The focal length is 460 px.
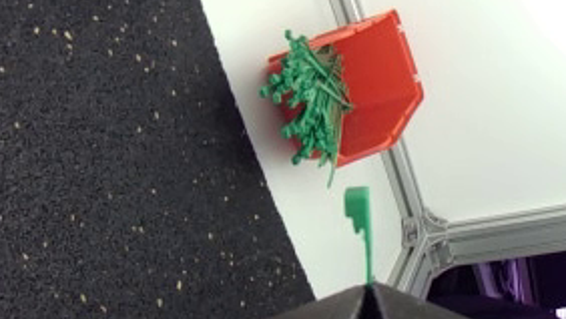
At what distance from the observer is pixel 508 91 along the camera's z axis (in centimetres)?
69.4

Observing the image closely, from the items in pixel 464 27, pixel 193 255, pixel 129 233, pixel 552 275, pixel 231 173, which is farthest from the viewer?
pixel 552 275

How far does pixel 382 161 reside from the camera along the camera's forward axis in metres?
0.808

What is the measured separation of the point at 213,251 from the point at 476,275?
3.657 ft

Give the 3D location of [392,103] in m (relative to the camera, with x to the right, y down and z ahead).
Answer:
(0.156, -0.082, 0.637)

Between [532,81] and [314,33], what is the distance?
1.217ft

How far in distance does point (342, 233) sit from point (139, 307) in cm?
36.2

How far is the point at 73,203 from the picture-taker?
297 mm

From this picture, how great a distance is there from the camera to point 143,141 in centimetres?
36.2

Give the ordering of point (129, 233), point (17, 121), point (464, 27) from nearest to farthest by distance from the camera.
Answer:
1. point (17, 121)
2. point (129, 233)
3. point (464, 27)

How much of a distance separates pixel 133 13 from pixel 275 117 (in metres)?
0.230

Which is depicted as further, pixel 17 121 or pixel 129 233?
pixel 129 233

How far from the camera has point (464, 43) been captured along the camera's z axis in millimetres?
702

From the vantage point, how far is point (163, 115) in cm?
38.4

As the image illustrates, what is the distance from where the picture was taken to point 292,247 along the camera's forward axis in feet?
1.649

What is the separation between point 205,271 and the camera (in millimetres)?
388

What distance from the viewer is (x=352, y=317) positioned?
3.16 inches

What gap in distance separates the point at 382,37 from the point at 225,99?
29.2 cm

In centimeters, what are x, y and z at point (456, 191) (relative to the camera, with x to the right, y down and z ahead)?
(32.3, 6.0, 80.6)

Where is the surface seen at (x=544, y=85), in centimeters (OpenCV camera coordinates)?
(42.9, -12.8, 65.8)

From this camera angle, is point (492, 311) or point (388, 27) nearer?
point (388, 27)

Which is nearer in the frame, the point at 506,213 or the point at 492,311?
the point at 506,213

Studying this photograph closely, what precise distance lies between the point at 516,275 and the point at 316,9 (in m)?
1.687
